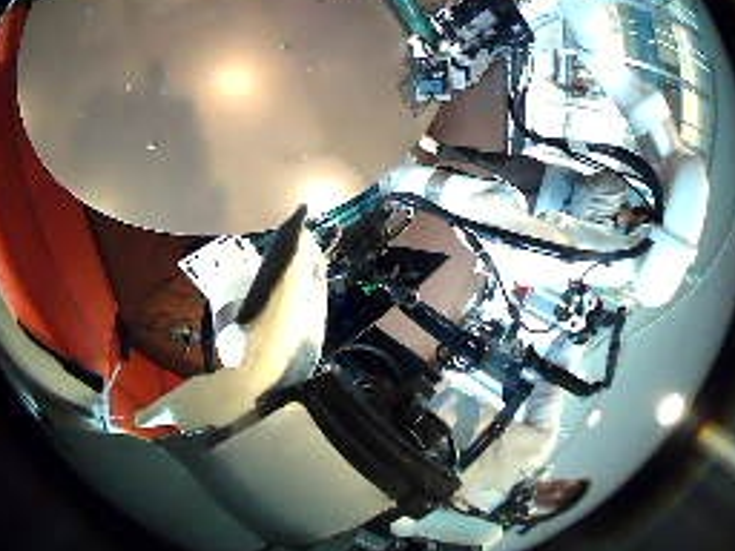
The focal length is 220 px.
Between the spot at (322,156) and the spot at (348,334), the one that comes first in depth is the spot at (322,156).
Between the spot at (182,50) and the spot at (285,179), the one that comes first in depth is the spot at (182,50).
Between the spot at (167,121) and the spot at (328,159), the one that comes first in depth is the spot at (167,121).
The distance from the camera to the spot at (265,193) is 277mm.
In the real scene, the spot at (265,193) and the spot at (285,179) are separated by 37mm, point to point.
